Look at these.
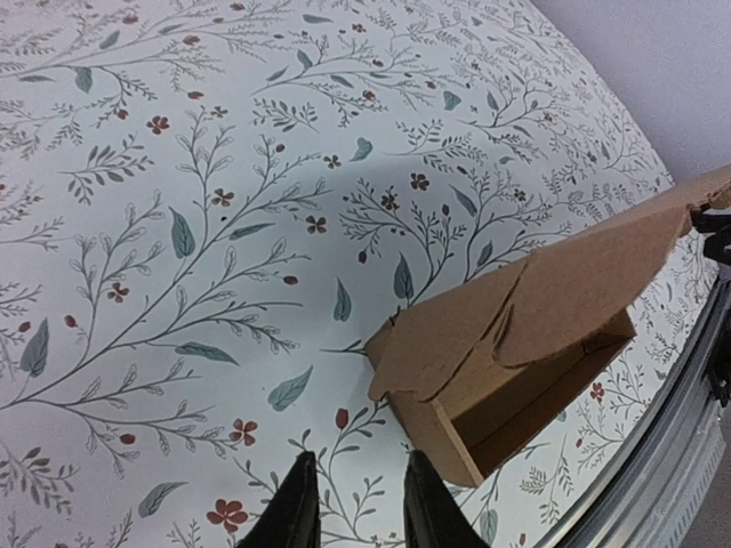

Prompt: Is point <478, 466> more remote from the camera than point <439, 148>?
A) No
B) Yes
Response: A)

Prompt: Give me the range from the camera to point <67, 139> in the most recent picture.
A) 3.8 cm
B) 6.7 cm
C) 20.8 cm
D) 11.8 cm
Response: C)

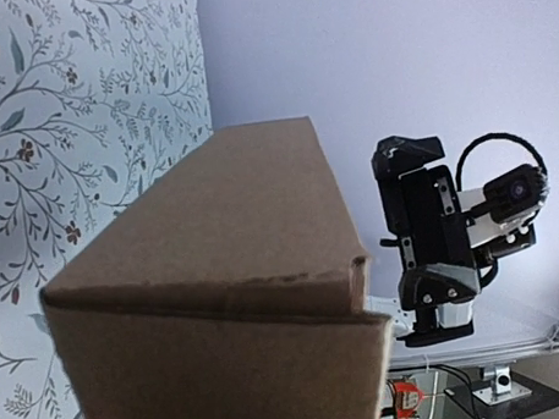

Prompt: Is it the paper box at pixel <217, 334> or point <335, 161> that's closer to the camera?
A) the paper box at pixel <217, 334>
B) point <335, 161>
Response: A)

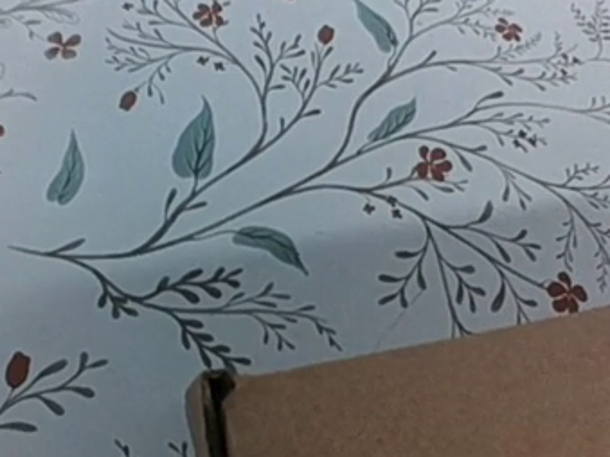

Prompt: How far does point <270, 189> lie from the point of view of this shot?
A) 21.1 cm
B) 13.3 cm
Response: A)

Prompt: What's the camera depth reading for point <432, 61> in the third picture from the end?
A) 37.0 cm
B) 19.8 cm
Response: A)

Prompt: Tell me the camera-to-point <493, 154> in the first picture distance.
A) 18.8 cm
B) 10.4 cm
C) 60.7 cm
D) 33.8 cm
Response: D)

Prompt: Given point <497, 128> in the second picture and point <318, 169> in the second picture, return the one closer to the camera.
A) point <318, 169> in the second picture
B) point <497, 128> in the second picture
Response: A)

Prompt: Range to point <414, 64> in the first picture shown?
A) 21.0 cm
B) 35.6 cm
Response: B)

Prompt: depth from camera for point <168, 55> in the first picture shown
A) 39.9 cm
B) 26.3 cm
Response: B)

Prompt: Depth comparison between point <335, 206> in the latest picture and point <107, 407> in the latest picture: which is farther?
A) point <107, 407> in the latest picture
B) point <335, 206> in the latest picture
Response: B)

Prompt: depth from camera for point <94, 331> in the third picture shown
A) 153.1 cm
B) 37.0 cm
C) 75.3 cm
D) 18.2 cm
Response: D)

